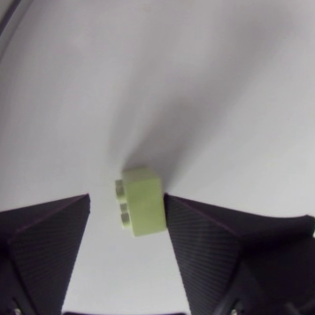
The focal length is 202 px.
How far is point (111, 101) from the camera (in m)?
0.13
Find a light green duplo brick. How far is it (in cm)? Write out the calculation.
Pixel: (142, 203)
Endpoints: (120, 205), (163, 197)
Size in the image = √((163 - 120)² + (205 - 197)²) = 44 px
Physical size ≈ 2.4 cm
Depth = focal length · physical size / size in the image = 202 · 2.4 / 44 = 11.0 cm
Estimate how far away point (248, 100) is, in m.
0.14
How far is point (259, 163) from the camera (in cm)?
14.0
